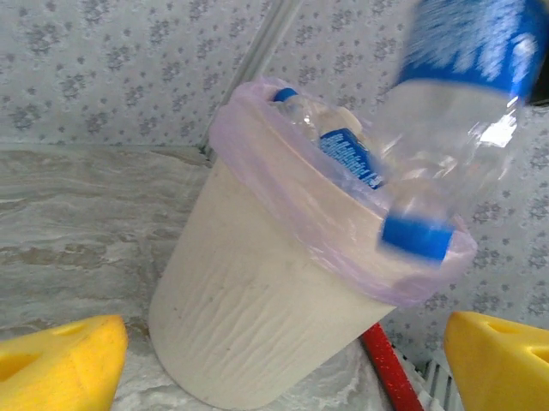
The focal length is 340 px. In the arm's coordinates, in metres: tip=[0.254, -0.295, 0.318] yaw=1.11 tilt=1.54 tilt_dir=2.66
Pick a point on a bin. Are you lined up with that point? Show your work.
Bin: at (258, 300)
Spot straight below the gripper: below the picture
Offset right in the picture ≈ 0.048 m
Offset up in the picture ≈ 0.146 m
Picture right, in the arm's axes = (cos(yaw), sin(yaw)) = (cos(1.11), sin(1.11)) = (0.445, 0.896)
Picture up, in the arm's axes = (-sin(yaw), cos(yaw)) = (-0.896, 0.445)
Move = offset right × picture right + offset up × picture up = 0.048 × (0.445, 0.896) + 0.146 × (-0.896, 0.445) = (-0.109, 0.108) m
Target = tip + move = (0.254, -0.295) + (-0.109, 0.108) = (0.145, -0.187) m
Length of the move = √((-0.109)² + 0.108²) = 0.153 m
Lined up (within 0.02 m)? 0.153 ≥ 0.02, so no
